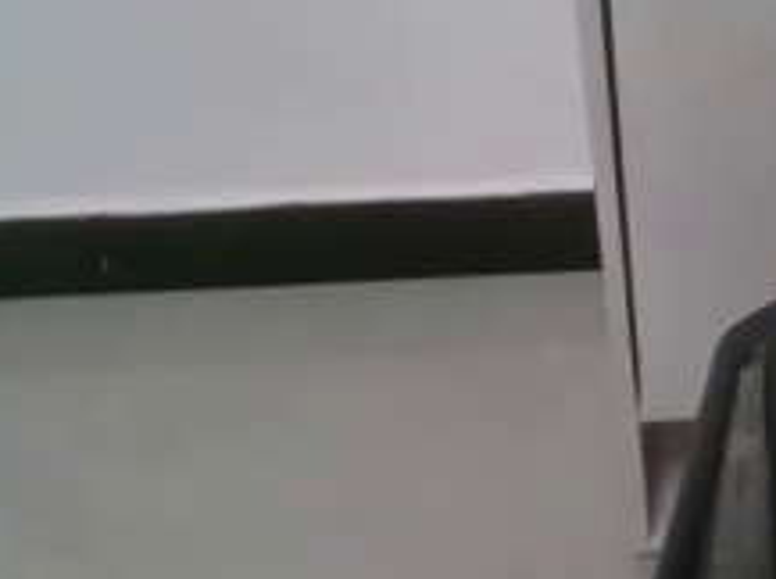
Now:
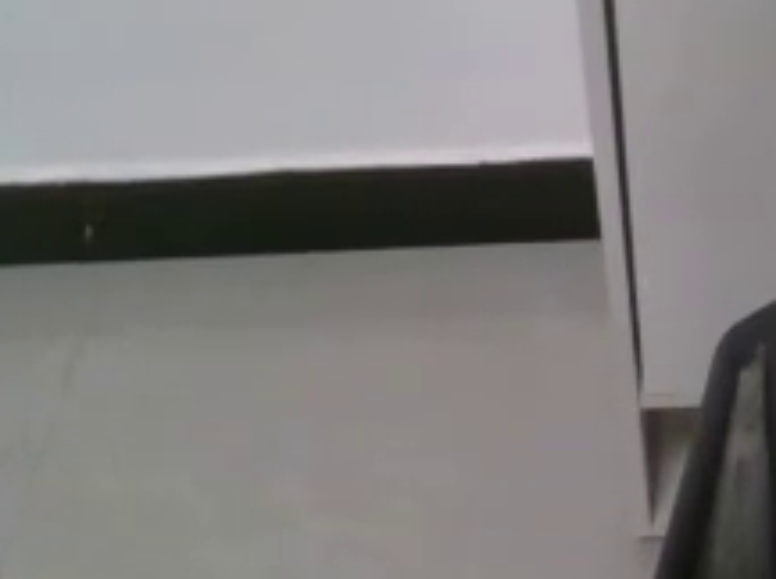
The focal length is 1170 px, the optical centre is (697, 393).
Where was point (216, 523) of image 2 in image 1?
[225, 543]
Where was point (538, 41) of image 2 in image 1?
[539, 78]
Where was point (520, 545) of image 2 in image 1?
[521, 562]
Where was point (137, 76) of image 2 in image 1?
[155, 114]
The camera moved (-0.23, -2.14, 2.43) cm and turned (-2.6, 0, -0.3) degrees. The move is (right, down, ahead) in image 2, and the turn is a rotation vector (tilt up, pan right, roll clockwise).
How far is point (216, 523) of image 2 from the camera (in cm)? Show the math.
Same point in image 1: (225, 543)
Lens distortion: small
Without the rotation = (225, 543) rotated by (2.6, 0, 0.3) degrees = (227, 487)
Disparity in y = 487 - 523 = -36 px
Pixels from centre = 487 - 393 = 94 px
Depth = (focal length · move down - pixels from centre · move ahead) / disparity = (1170 · (-2.14) - 94 · 2.43) / (-36) = (-2503.8 - 228.42) / (-36) = -2732.22 / (-36) = 75.9 cm
